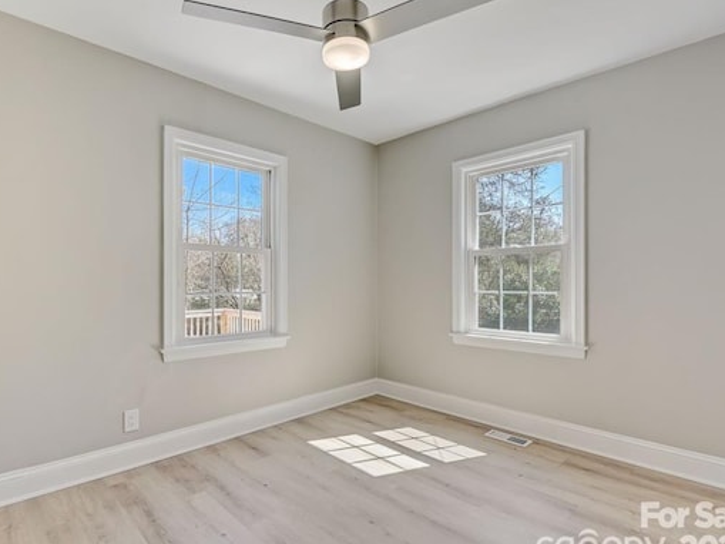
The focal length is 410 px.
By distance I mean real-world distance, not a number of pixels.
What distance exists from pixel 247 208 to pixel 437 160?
1.79 metres

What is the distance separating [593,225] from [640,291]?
20.5 inches

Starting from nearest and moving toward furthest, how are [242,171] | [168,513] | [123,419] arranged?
[168,513] → [123,419] → [242,171]

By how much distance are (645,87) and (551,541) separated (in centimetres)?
271

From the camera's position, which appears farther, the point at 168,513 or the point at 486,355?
the point at 486,355

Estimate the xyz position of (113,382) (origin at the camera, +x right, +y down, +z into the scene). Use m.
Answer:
(-1.56, 0.69, 2.45)

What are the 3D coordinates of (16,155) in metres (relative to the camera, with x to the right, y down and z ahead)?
(-1.89, -0.63, 2.12)

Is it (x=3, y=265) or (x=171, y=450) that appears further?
(x=171, y=450)

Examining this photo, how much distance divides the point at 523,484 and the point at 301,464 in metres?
1.33

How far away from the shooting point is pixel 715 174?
8.37ft

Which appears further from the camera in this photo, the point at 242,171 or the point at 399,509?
the point at 242,171

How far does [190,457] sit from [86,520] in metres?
0.77

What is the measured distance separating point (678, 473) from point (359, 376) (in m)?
2.49

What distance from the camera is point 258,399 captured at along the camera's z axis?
325 cm

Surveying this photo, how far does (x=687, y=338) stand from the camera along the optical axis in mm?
2623

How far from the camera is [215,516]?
78.7 inches

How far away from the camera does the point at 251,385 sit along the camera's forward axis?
3.20 meters

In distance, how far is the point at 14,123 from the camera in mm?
2124

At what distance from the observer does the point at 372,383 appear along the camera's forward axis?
13.9 feet

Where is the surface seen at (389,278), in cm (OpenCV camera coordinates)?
(26, 7, 426)

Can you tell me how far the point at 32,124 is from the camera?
2.18 m

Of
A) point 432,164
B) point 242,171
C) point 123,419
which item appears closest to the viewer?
point 123,419

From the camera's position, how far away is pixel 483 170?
361cm
